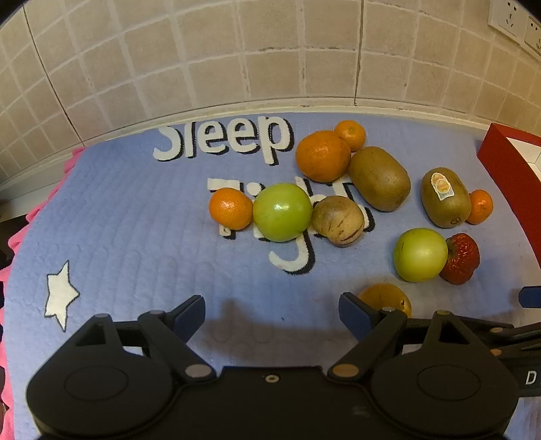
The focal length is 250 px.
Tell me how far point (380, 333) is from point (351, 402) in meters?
0.039

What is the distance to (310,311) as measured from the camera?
189 millimetres

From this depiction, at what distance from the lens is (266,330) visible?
0.599ft

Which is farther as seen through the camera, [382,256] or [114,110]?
[114,110]

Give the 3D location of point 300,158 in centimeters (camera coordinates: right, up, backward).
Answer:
(3.0, 7.7, -24.5)

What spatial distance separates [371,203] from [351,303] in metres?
0.139

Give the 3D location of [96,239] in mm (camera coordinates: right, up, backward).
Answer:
(-159, -3, -192)

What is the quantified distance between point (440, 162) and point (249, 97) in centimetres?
27.2

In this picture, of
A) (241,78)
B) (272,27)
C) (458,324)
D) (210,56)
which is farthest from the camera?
(241,78)

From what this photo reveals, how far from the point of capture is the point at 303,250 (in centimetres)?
22.0

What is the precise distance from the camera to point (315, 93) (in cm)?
30.2

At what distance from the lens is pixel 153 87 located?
0.274m

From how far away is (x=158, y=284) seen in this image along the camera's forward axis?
0.185 m

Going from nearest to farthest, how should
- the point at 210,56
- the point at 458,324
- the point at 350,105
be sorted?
the point at 458,324 → the point at 210,56 → the point at 350,105

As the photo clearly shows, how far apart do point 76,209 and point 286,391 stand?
272 millimetres

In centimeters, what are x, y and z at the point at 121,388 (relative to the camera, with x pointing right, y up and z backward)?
(-3.8, -3.9, -4.8)

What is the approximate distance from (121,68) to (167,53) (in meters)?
0.070

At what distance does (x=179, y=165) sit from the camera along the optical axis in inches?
11.10

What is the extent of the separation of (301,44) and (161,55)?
0.577 feet

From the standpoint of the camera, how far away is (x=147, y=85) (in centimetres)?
27.1

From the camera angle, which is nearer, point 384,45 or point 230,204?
point 230,204

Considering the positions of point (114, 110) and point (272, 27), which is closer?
point (272, 27)

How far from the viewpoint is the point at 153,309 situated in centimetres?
17.1
